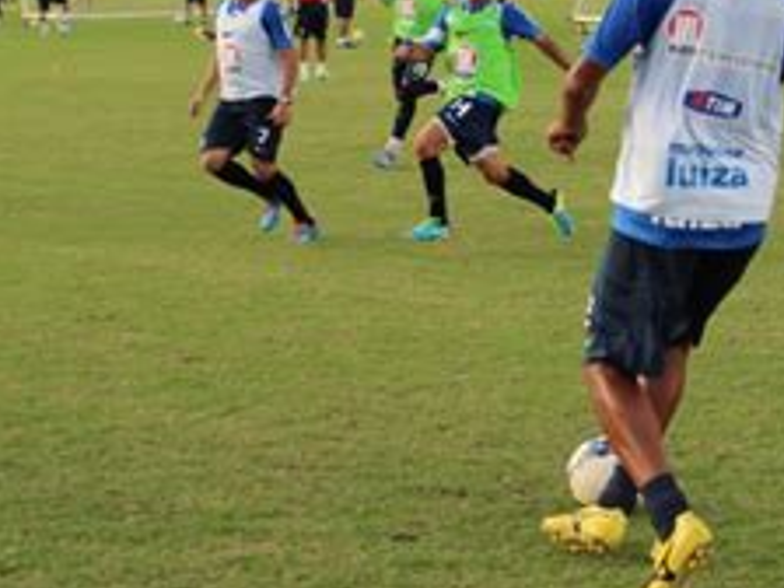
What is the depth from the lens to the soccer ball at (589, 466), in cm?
537.9
